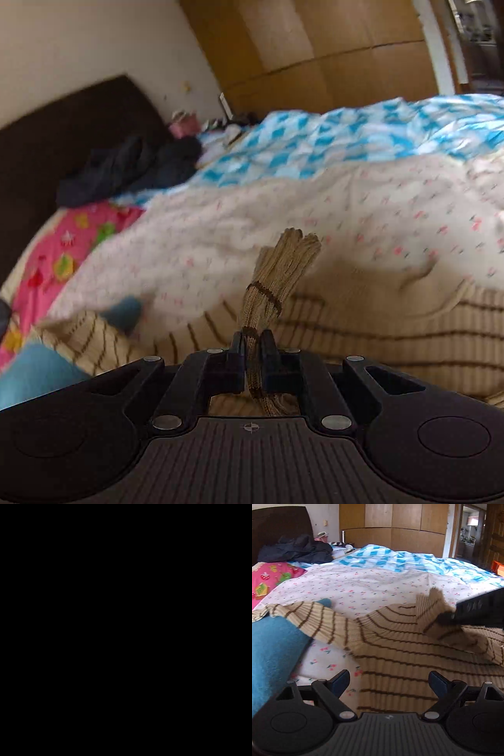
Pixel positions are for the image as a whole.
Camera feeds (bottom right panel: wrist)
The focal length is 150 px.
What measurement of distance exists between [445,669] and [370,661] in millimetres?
117

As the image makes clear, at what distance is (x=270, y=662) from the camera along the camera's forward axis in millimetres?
153

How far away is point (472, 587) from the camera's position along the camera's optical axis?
52.6 centimetres

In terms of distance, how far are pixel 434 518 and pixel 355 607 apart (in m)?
2.181

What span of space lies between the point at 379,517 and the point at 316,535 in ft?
3.464

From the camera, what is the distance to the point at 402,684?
187mm

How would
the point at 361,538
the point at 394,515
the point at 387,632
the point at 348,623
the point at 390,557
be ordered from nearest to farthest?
the point at 348,623, the point at 387,632, the point at 390,557, the point at 394,515, the point at 361,538

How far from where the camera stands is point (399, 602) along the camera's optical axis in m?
0.380

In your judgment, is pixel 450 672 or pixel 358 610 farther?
pixel 358 610

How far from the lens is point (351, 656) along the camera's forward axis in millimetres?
236

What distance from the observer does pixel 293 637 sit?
0.207m

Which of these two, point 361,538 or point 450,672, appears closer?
point 450,672

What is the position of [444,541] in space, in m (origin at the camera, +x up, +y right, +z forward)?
(1.404, 0.993, 1.788)

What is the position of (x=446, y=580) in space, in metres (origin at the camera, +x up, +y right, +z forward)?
(0.192, 0.254, 0.482)

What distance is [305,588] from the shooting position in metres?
0.462

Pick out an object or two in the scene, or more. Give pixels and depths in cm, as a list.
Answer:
- striped sweater [407, 659]: 21.8 cm
- bed [368, 585]: 47.3 cm

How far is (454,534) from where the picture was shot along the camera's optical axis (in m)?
2.043

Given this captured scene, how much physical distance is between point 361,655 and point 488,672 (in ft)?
0.740
